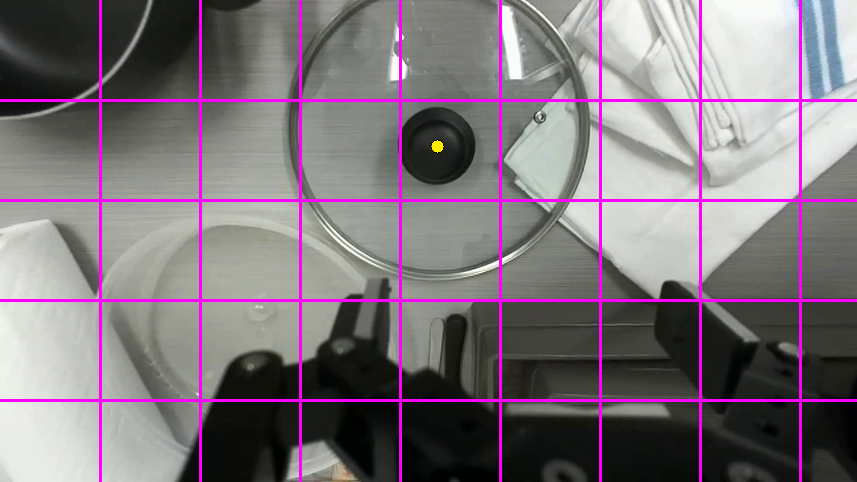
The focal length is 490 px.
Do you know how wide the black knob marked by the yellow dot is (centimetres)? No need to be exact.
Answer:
6 centimetres
